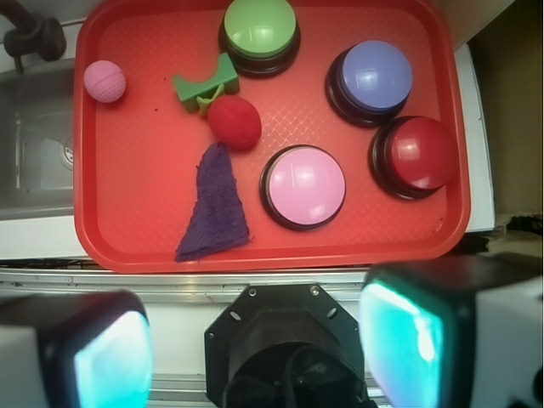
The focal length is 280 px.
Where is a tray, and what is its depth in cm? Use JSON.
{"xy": [140, 146], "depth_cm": 29.5}
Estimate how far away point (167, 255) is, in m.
0.290
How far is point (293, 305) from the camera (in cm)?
27.2
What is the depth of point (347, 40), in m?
0.304
